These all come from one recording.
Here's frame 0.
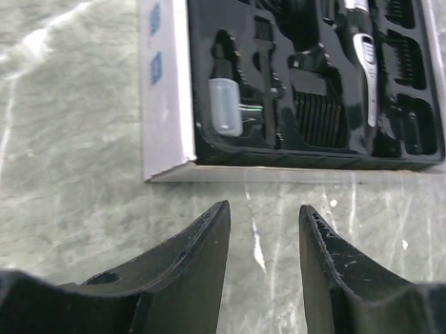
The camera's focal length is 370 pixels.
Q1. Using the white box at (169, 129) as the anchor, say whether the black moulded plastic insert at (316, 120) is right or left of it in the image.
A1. right

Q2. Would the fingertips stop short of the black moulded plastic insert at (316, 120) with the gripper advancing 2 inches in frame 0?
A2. yes

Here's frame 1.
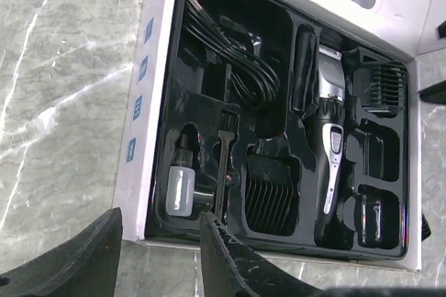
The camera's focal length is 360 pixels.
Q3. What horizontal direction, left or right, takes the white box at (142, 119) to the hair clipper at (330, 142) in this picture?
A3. right

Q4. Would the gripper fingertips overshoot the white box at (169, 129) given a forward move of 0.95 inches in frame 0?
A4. no

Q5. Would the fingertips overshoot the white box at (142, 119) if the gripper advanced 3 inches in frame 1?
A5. no

